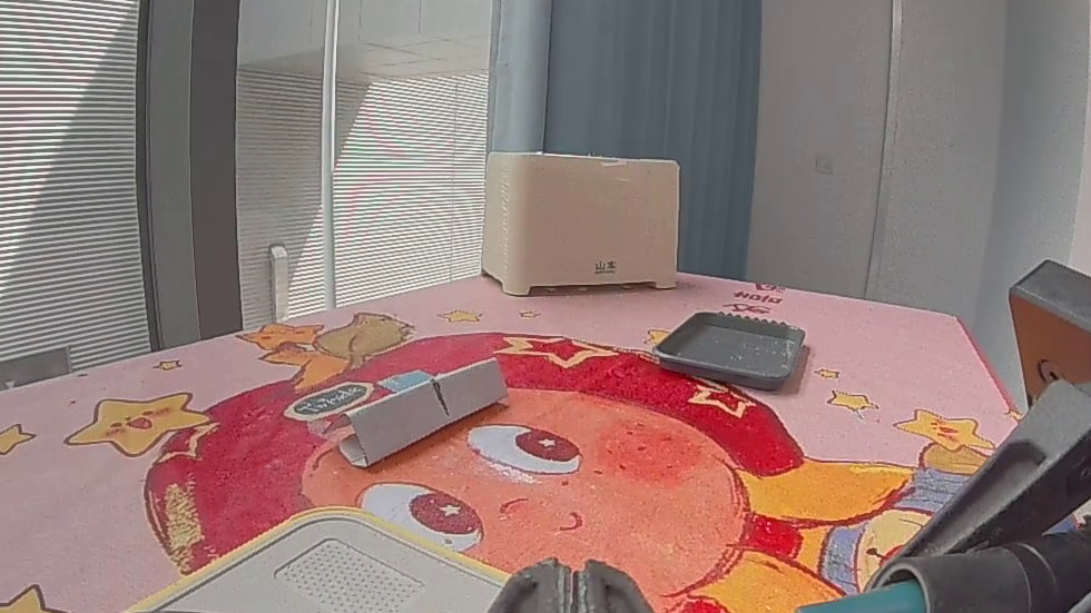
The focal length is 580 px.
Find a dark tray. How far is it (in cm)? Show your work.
Pixel: (734, 349)
Edge pixels: (668, 335), (798, 361)
Span in pixels = sqrt((798 - 668)**2 + (361 - 335)**2) = 133 px
Real span ~ 11.3 cm
Distance from the camera = focal length * real span / span in pixels = 580 * 11.3 / 133 = 49.3 cm
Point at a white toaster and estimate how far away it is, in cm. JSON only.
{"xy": [563, 219], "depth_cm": 64.9}
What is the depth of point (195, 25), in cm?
60.1
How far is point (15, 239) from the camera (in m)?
0.57
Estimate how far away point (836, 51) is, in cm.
236.6
